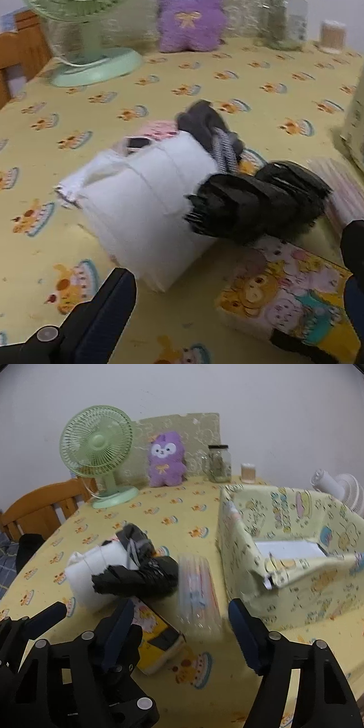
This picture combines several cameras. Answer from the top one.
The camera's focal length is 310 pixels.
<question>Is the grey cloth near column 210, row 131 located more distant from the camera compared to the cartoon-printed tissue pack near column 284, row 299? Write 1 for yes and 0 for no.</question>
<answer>1</answer>
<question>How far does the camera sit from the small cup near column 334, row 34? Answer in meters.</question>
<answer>0.536 m</answer>
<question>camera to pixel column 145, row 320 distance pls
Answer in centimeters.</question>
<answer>15.2 cm</answer>
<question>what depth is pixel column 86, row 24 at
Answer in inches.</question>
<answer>18.2 in</answer>
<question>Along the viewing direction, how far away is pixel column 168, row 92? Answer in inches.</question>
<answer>15.8 in</answer>
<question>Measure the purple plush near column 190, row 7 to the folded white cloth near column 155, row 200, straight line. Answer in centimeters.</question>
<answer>49.8 cm</answer>
